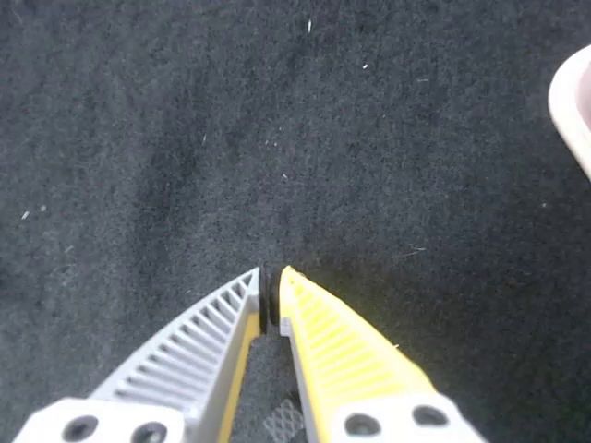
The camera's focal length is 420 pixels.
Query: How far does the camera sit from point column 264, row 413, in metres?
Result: Around 0.155 m
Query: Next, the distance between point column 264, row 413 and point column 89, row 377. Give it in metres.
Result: Around 0.071 m
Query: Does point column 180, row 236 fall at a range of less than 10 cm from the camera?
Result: No
